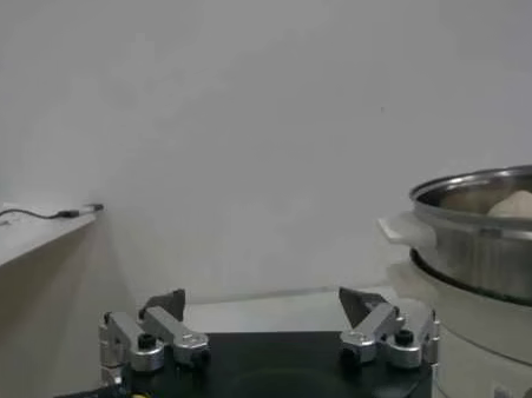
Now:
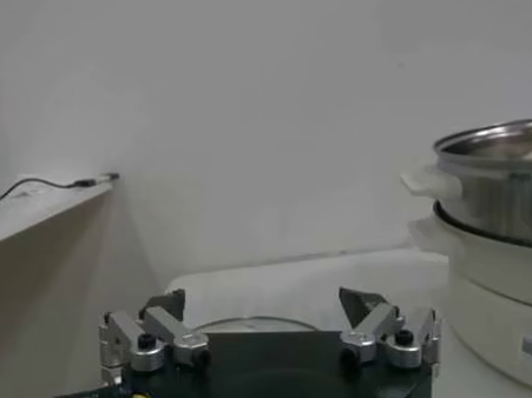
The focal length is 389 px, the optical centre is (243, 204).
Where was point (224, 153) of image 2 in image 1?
[209, 188]
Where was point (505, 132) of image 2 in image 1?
[477, 180]
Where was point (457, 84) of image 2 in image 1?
[434, 129]
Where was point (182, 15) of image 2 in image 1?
[172, 54]
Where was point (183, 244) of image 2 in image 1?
[165, 276]
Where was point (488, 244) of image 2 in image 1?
[462, 294]
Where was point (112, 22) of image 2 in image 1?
[104, 58]
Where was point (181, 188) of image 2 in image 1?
[165, 221]
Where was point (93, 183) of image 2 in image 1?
[77, 214]
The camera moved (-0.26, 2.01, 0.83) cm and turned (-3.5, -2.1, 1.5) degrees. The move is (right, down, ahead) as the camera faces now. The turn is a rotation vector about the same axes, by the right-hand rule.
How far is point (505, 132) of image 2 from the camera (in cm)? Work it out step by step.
Match in image 1: (477, 180)
Lens distortion: small
With the camera's turn undone = (477, 180) rotated by (3.5, 2.1, -1.5) degrees = (497, 149)
Disparity in y = 149 − 132 = 17 px
Pixels from centre = 149 − 204 = -55 px
Depth = (focal length × move down − pixels from centre × move ahead) ÷ disparity = (389 × 2.01 − (-55) × 0.83) ÷ 17 = (781.89 − (-45.65)) ÷ 17 = 827.54 ÷ 17 = 48.7 cm
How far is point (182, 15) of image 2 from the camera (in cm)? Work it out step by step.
Match in image 1: (172, 54)
Lens distortion: small
With the camera's turn undone = (172, 54) rotated by (3.5, 2.1, -1.5) degrees = (181, 29)
Disparity in y = 29 − 15 = 14 px
Pixels from centre = 29 − 204 = -175 px
Depth = (focal length × move down − pixels from centre × move ahead) ÷ disparity = (389 × 2.01 − (-175) × 0.83) ÷ 14 = (781.89 − (-145.25)) ÷ 14 = 927.14 ÷ 14 = 66.2 cm
